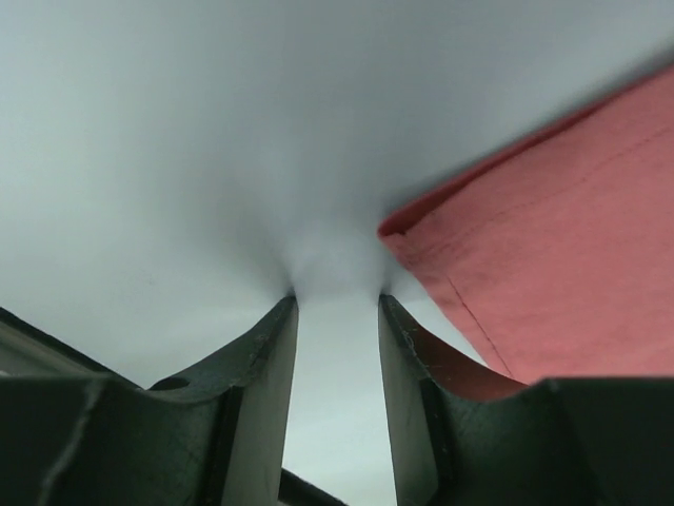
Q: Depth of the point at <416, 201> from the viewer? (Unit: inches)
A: 4.7 in.
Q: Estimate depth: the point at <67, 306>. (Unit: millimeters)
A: 143 mm.
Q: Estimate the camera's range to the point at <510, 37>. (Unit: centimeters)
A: 8.8 cm.
